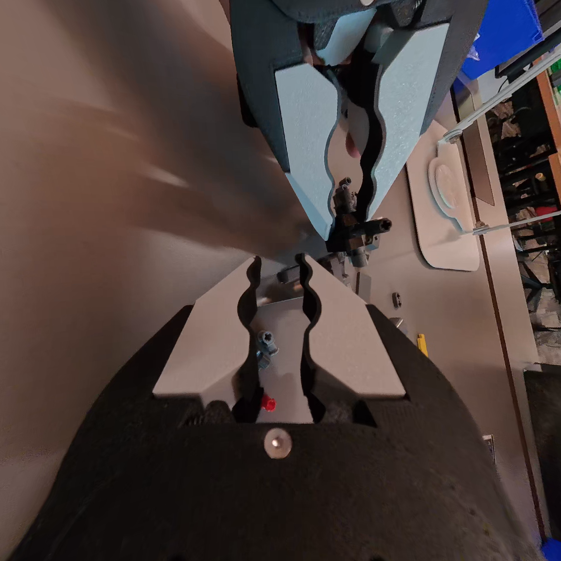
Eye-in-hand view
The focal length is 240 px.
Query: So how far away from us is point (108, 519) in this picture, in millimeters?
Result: 40 millimeters
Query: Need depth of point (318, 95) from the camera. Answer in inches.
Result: 4 inches
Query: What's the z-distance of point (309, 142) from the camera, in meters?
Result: 0.11 meters
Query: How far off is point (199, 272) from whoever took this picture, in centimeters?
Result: 14 centimeters
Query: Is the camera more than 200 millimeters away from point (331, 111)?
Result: no
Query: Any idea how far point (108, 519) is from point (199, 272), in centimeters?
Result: 11 centimeters
